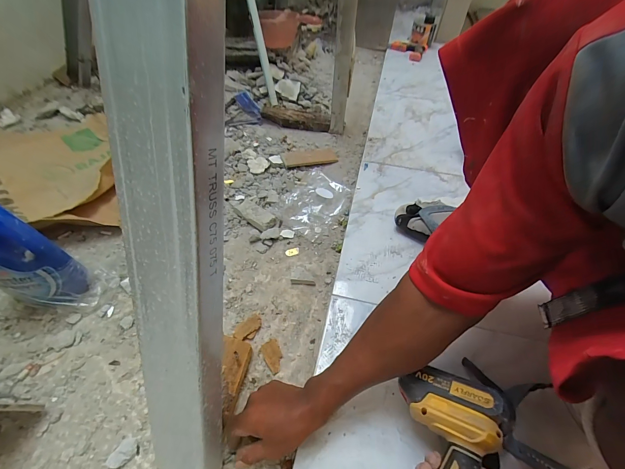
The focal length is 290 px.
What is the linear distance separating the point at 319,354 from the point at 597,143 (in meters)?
0.407

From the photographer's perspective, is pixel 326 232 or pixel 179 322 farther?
pixel 326 232

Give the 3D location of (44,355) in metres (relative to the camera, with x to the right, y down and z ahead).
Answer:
(-0.429, 0.193, 0.464)

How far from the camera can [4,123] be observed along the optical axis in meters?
0.894

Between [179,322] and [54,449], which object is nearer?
[179,322]

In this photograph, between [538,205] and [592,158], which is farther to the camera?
[538,205]

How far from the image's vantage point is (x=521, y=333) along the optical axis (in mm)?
474

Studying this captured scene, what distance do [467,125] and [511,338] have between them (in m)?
0.360

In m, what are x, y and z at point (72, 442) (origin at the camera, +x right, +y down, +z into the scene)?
(-0.325, 0.281, 0.392)

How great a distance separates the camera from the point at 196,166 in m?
0.188

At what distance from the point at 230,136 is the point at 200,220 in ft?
2.285

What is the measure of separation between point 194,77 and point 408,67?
1156 millimetres

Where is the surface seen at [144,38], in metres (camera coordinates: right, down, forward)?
(-0.096, -0.112, 0.166)

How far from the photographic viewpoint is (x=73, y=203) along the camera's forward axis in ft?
2.054

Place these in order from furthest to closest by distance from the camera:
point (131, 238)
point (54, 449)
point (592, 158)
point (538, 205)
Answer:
point (54, 449) > point (131, 238) > point (538, 205) > point (592, 158)

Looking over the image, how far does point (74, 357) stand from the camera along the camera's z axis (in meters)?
0.464

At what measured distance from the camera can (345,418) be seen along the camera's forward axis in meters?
0.401

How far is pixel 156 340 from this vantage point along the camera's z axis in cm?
26.8

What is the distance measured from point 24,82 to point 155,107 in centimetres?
126.1

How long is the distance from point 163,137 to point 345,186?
549 mm

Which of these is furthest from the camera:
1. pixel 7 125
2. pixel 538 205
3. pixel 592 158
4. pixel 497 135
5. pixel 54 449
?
pixel 7 125

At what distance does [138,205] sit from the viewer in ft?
0.707

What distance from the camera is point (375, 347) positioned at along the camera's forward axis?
33.1 cm
